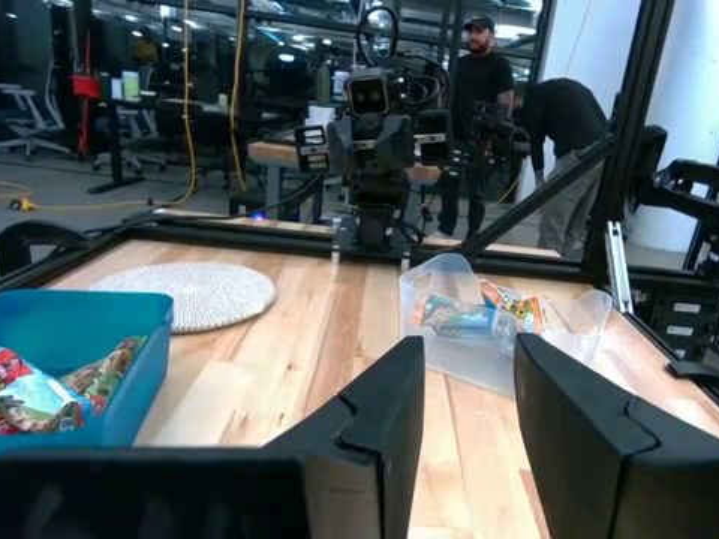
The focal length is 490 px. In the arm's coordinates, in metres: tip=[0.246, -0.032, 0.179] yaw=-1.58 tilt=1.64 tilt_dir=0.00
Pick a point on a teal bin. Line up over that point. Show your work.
Teal bin: at (60, 328)
Spot straight below the gripper: below the image
Offset right in the image ≈ -0.295 m
Offset up in the image ≈ 0.265 m
Image right, in the arm's axes = (cos(yaw), sin(yaw)) = (cos(-1.58), sin(-1.58)) = (-0.009, -1.000)
Image up, in the arm's axes = (-sin(yaw), cos(yaw)) = (1.000, -0.009)
Move = offset right × image right + offset up × image up = -0.295 × (-0.009, -1.000) + 0.265 × (1.000, -0.009) = (0.268, 0.293) m
Goal = tip + move = (0.246, -0.032) + (0.268, 0.293) = (0.514, 0.261) m
Length of the move = √(0.268² + 0.293²) = 0.397 m
Lined up before moving (within 0.02 m)? 0.397 ≥ 0.02, so no
